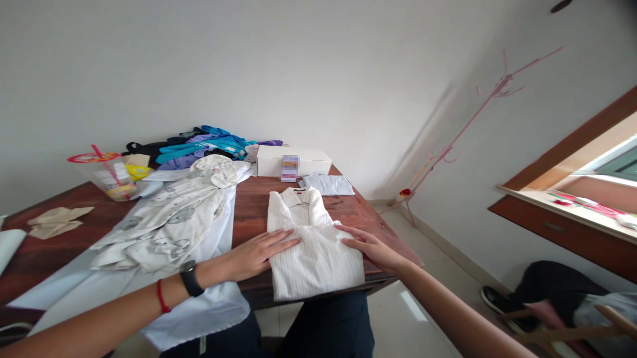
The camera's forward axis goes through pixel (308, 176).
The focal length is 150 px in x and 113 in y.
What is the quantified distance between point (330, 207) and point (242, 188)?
36.1 centimetres

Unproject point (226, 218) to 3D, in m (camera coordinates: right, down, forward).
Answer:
(-0.235, 0.158, 0.438)

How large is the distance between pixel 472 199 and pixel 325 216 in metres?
1.348

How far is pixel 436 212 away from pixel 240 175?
1.605 m

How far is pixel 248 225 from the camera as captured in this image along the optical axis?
438 millimetres

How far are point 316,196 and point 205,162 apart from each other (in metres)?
0.484

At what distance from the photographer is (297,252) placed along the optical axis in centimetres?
33.3

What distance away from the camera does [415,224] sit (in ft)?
5.082

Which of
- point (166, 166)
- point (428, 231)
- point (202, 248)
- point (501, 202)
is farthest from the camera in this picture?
point (428, 231)

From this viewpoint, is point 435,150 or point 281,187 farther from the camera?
point 435,150

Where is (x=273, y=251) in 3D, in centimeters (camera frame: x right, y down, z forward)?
(-7.5, 21.2, 33.2)

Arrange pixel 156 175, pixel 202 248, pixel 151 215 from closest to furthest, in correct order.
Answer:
1. pixel 202 248
2. pixel 151 215
3. pixel 156 175

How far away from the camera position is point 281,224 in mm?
438

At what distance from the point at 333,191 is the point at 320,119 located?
831 millimetres

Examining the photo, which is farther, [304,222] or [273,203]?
[273,203]

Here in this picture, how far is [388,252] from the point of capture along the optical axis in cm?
31.0

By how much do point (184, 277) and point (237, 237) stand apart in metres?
0.151

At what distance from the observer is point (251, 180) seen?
682 mm

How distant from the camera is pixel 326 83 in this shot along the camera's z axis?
40.81 inches

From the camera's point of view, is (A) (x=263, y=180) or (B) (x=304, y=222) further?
(A) (x=263, y=180)

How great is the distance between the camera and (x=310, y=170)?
2.402 ft

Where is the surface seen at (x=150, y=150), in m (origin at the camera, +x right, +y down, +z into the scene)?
(-0.708, -0.159, 0.686)

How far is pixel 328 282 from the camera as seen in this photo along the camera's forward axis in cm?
29.0
